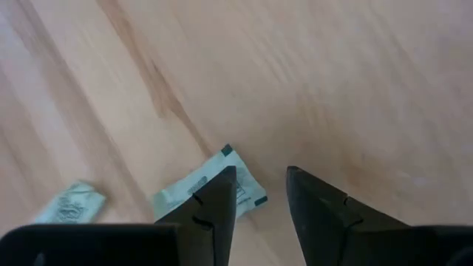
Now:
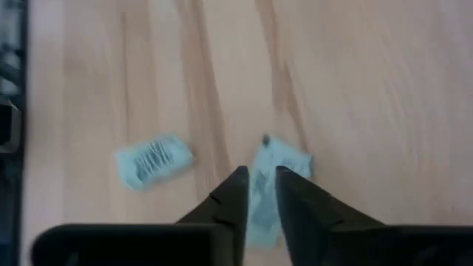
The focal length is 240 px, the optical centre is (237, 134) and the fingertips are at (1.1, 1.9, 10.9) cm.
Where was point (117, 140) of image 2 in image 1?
[28, 207]
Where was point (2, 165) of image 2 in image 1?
out of view
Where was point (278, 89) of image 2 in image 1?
[156, 94]
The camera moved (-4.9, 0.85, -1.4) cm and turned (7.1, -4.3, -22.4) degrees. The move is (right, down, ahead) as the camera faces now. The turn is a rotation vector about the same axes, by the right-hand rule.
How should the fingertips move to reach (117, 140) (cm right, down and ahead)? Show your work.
Match in image 1: (28, 207)
Lens distortion: small
With the camera's turn undone = (28, 207) rotated by (-7.1, 4.3, 22.4) degrees = (36, 154)
Shift in x = 36 - 117 = -81 px
Pixels from centre = 36 - 237 = -201 px
Depth = (focal length · move right - pixels from centre · move ahead) / shift = (240 · (-4.9) - (-201) · (-1.4)) / (-81) = (-1176 - 281.4) / (-81) = -1457.4 / (-81) = 18.0 cm
Right of the camera = (x - centre x) · depth / focal length = (117 - 237) · 18.0 / 240 = -9.0 cm
Down from the camera = (y - centre y) · depth / focal length = (140 - 134) · 18.0 / 240 = 0.5 cm
Offset = (right, down, depth) - fingertips = (-9.0, 0.5, 18.0) - (1.1, 1.9, 10.9) = (-10.1, -1.4, 7.1) cm
Between the fingers? no
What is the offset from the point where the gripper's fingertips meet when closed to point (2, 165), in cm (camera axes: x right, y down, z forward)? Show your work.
Match in image 1: out of view, so can't triangulate
Depth ≈ 20.2 cm
Right of the camera ≈ -20.0 cm
Down from the camera ≈ 2.6 cm
Offset = (right, down, depth) - fingertips = (-20.0, 2.6, 20.2) - (1.1, 1.9, 10.9) = (-21.1, 0.7, 9.3) cm
Between the fingers? no
